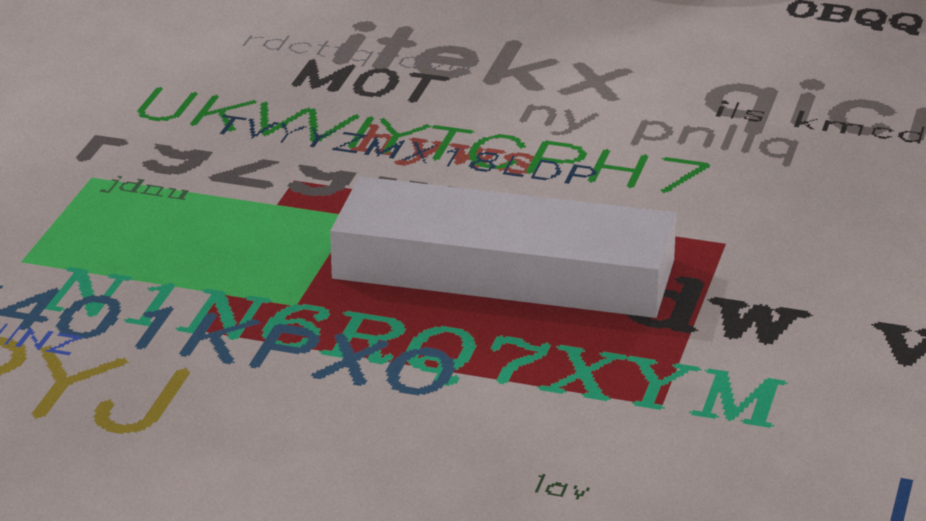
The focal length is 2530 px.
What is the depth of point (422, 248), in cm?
66.0
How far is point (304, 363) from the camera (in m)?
0.637
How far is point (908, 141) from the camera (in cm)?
73.4
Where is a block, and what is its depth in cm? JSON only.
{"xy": [504, 246], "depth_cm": 65.7}
